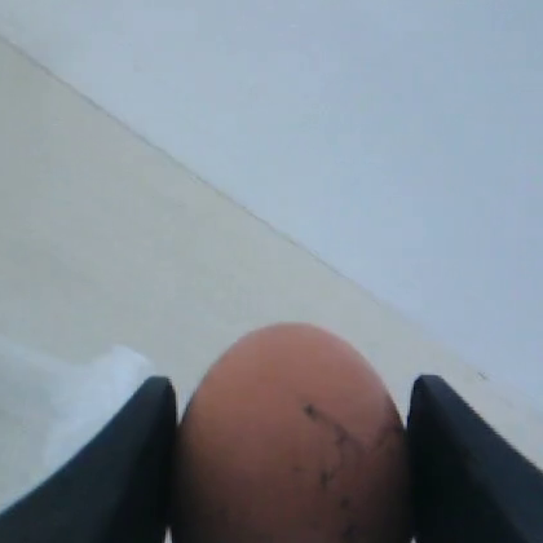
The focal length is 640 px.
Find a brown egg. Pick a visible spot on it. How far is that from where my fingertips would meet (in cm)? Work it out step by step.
Where the fingertips would meet: pixel (293, 420), depth ~ 12.0 cm
Brown egg: pixel (292, 467), depth ~ 9.4 cm
Ahead = object depth - fingertip depth = 9.4 - 12.0 = -2.6 cm
Right of the fingertips ~ 0.0 cm
Down from the fingertips ~ 0.0 cm
Total distance = sqrt(ahead**2 + right**2 + down**2) = sqrt((-2.6)**2 + 0.0**2 + 0.0**2) = 2.6 cm
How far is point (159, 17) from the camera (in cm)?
42.6
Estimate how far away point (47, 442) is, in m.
0.339
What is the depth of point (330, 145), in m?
0.508
